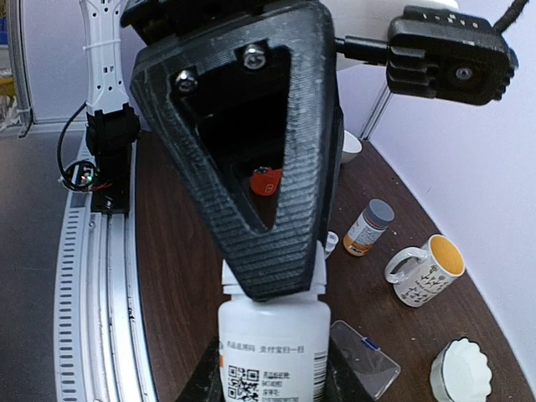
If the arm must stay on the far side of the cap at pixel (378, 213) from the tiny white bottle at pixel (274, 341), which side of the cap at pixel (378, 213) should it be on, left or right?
Right.
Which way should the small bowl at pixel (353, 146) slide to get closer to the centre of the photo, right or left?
Left.
